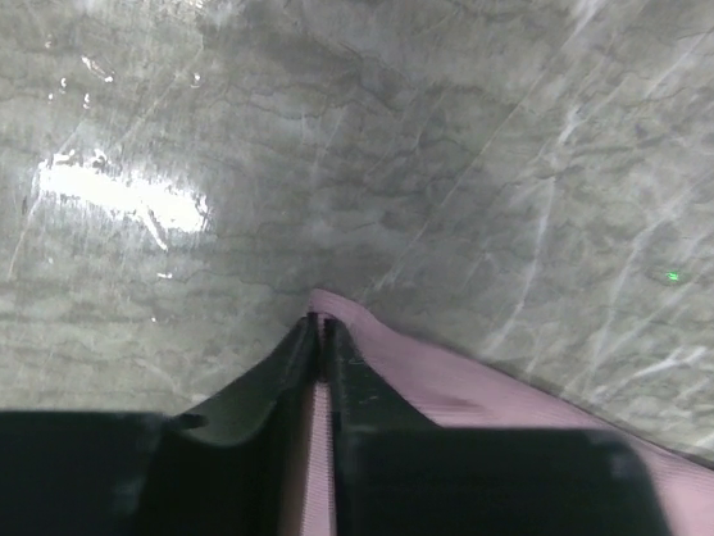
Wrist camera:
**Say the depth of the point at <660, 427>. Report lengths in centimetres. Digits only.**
20.0

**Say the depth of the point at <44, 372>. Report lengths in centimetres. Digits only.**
14.9

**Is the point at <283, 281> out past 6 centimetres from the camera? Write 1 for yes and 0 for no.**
1

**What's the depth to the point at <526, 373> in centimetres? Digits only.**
17.6

